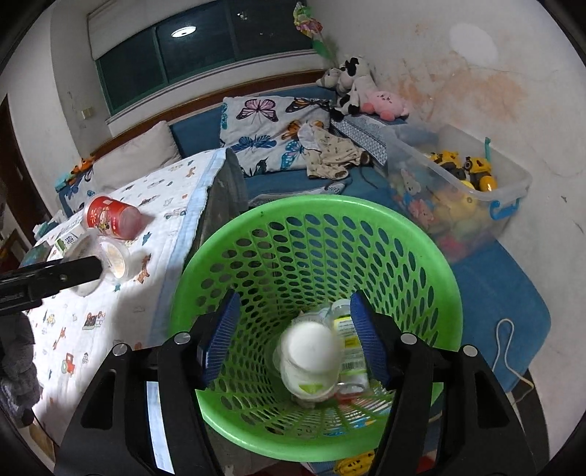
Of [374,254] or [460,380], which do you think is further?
[374,254]

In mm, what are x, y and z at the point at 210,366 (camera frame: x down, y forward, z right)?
(48, 69, -31)

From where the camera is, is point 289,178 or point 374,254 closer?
point 374,254

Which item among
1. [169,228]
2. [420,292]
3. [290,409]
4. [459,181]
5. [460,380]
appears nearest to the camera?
[460,380]

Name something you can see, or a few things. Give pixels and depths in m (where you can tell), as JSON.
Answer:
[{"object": "white paper cup", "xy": [309, 357]}, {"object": "green basket", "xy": [329, 220], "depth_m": 0.278}]

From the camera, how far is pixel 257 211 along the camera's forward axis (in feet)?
0.88

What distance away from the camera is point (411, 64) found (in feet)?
2.13

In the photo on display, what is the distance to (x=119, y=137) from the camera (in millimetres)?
1206

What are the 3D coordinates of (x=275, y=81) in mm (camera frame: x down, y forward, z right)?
(-1049, 1268, -130)

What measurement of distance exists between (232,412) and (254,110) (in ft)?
3.93

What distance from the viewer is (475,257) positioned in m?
0.48

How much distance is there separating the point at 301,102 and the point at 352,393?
1227 mm

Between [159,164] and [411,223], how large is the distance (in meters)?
1.25

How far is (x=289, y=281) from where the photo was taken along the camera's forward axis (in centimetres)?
34.8

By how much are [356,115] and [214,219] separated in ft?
3.10

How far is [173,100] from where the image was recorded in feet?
4.87

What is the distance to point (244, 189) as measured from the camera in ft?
2.14

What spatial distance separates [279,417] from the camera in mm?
176
